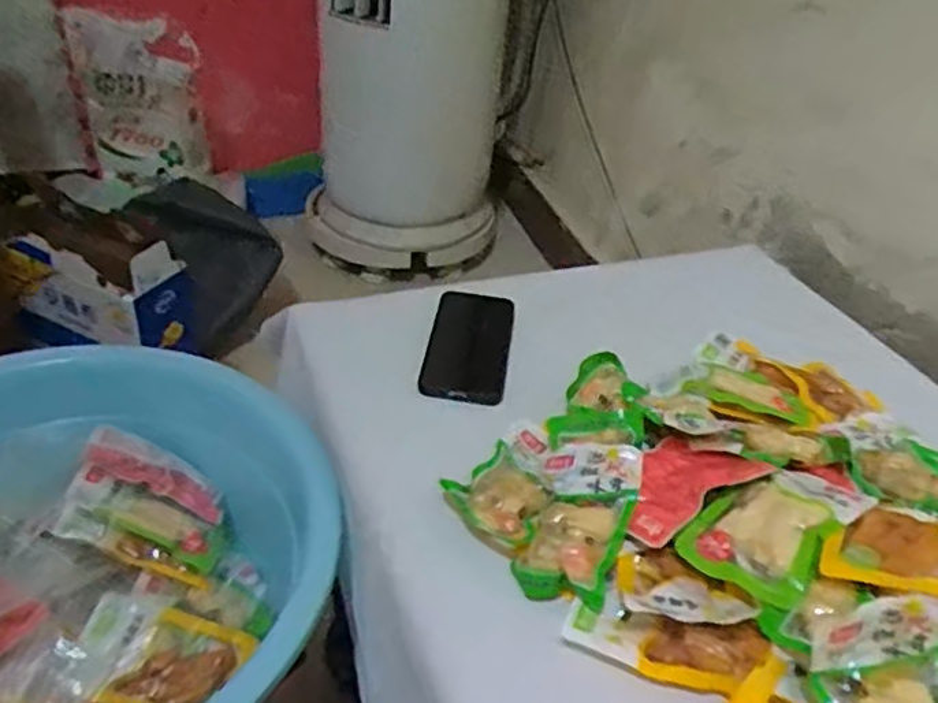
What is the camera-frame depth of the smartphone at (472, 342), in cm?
73.8
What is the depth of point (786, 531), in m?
0.527
